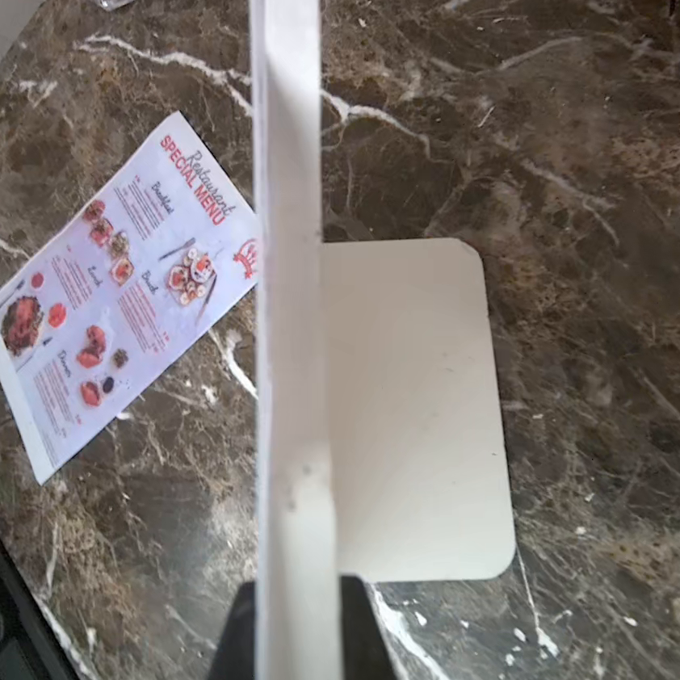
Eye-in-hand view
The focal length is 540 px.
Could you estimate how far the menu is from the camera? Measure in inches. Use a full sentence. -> The depth of the menu is 14.0 in.
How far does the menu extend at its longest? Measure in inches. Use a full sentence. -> The true length of the menu, not its pixel size, is 8.2 in.
